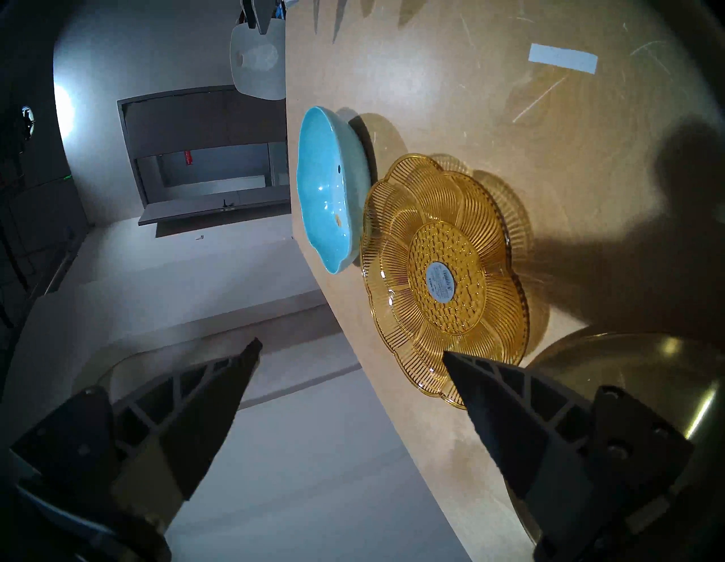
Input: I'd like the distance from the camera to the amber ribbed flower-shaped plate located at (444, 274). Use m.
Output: 0.253 meters.
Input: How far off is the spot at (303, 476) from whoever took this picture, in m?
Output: 1.164 meters.
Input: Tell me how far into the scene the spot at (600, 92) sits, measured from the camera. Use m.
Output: 0.107 meters.
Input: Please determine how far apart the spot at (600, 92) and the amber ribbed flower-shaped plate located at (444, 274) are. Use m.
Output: 0.178 meters.
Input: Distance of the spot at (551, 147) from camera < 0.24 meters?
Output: Yes.
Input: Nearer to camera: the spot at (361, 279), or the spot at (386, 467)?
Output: The spot at (361, 279).
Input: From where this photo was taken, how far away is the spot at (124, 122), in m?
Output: 2.729 meters.
